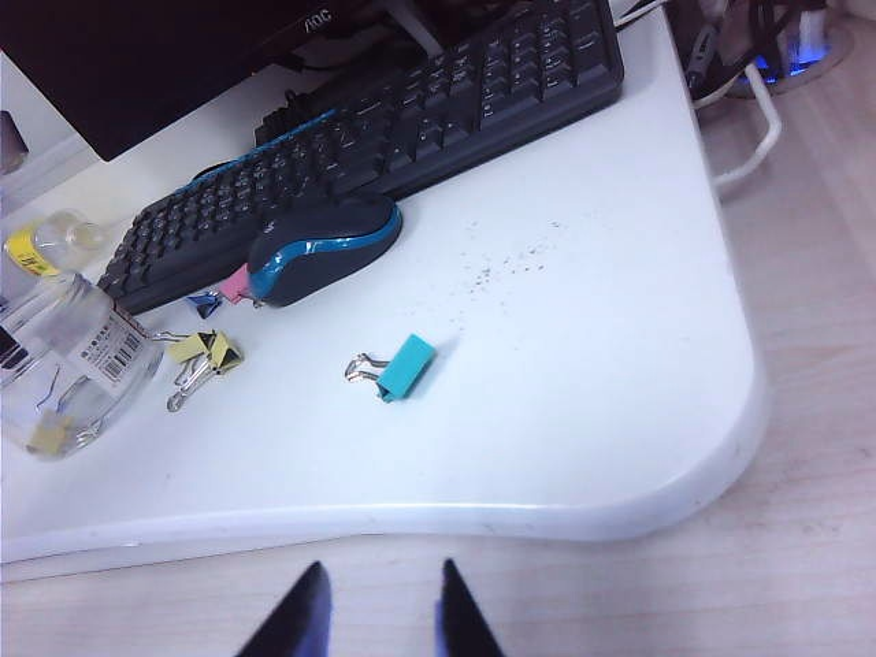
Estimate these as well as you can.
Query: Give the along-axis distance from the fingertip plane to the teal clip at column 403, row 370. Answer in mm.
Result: 136 mm
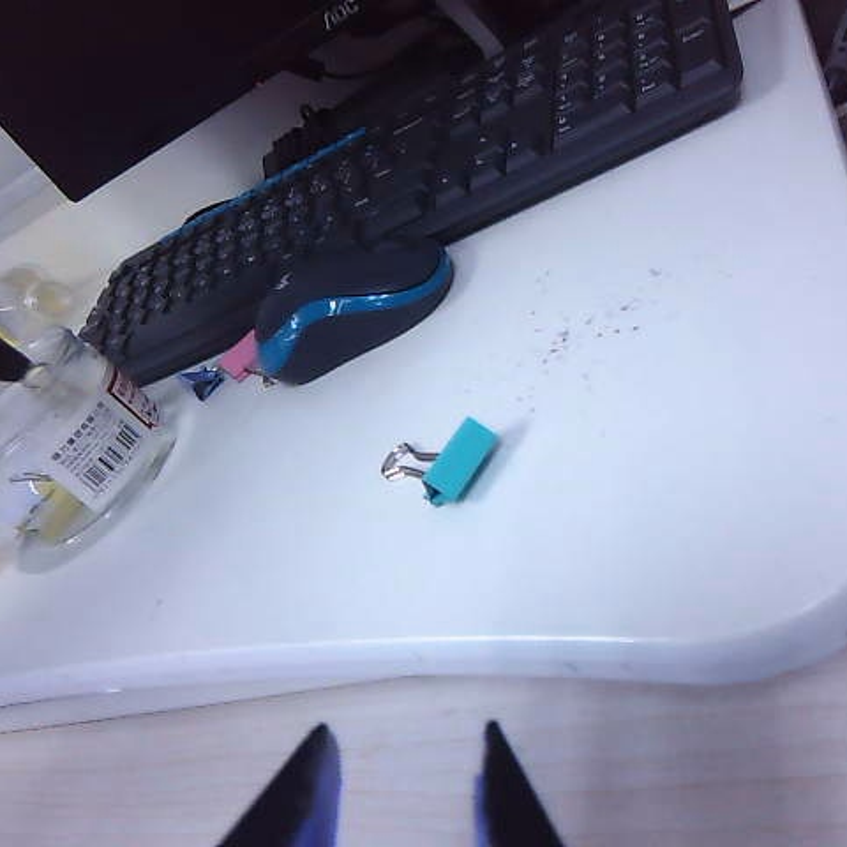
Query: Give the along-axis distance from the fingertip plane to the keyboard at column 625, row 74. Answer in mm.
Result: 320 mm
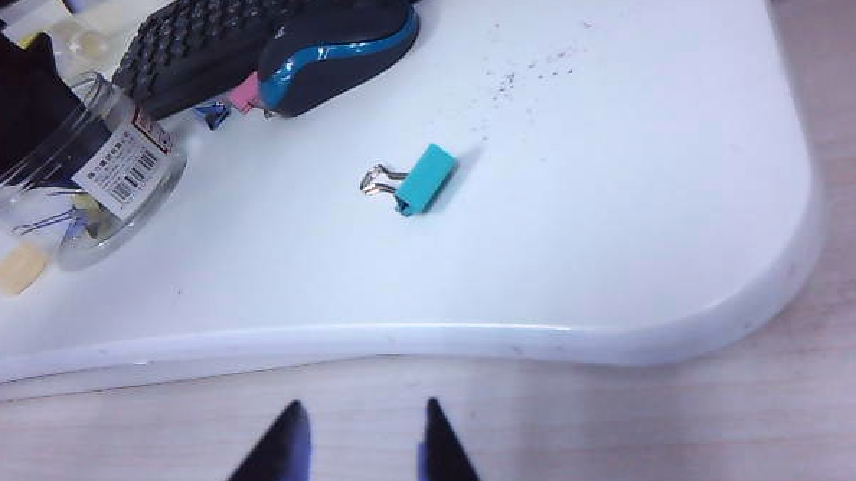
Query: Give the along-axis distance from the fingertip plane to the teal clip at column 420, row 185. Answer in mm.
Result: 137 mm
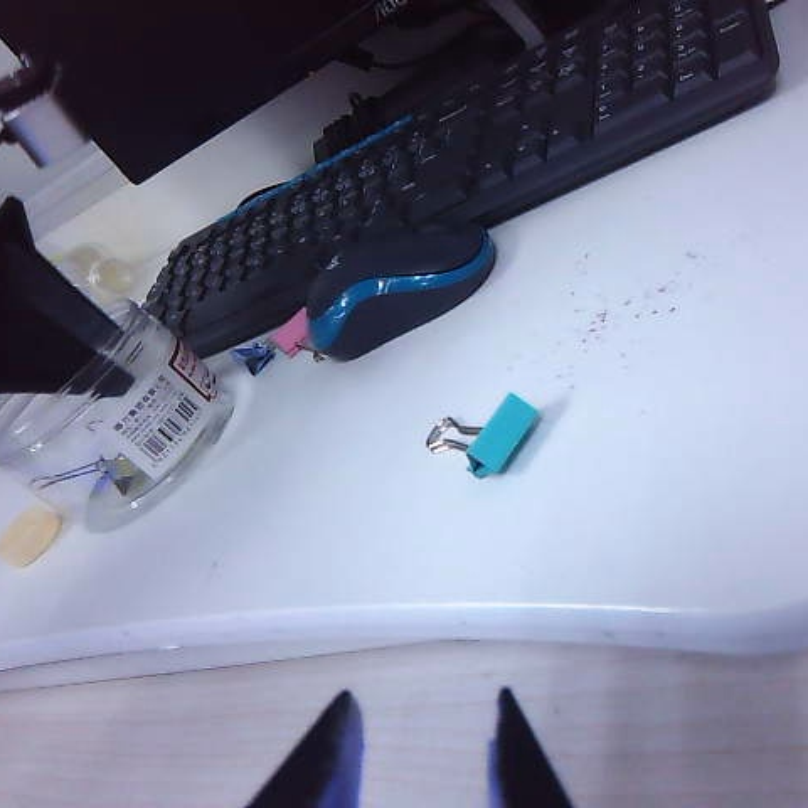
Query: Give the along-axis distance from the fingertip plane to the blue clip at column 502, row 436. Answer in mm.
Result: 138 mm
